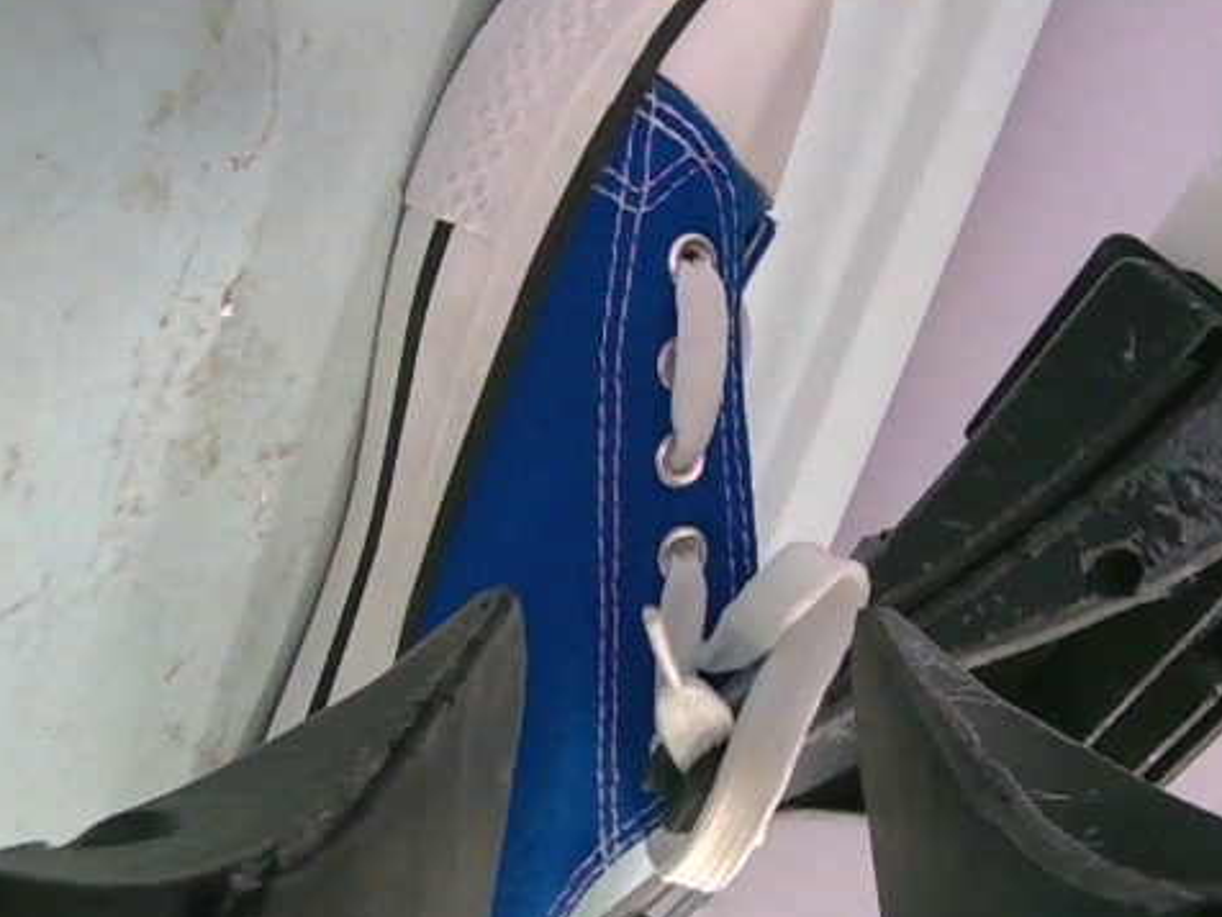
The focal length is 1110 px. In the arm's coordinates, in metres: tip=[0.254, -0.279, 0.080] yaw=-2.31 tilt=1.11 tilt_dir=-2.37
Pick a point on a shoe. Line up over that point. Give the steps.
Shoe: pixel (553, 468)
Spot straight below the gripper: (248, 443)
Offset right in the picture ≈ 0.022 m
Offset up in the picture ≈ -0.010 m
Picture right, in the arm's axes = (cos(yaw), sin(yaw)) = (cos(-2.31), sin(-2.31)) = (-0.674, -0.739)
Picture up, in the arm's axes = (-sin(yaw), cos(yaw)) = (0.739, -0.674)
Move = offset right × picture right + offset up × picture up = 0.022 × (-0.674, -0.739) + (-0.010) × (0.739, -0.674) = (-0.022, -0.010) m
Target = tip + move = (0.254, -0.279) + (-0.022, -0.010) = (0.232, -0.289) m
Distance to move = √((-0.022)² + (-0.010)²) = 0.024 m
Already lined up (within 0.02 m)? 0.024 ≥ 0.02, so no
